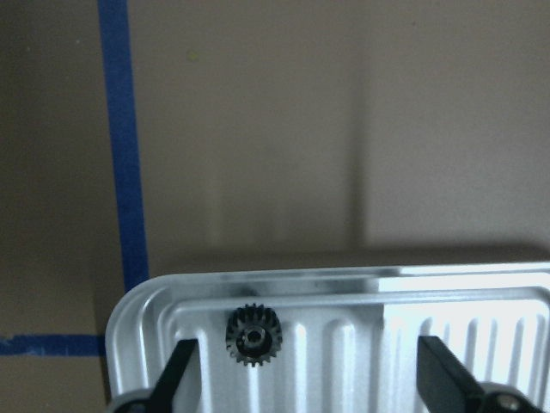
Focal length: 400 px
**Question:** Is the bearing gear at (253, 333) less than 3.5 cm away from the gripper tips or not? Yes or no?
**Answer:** Yes

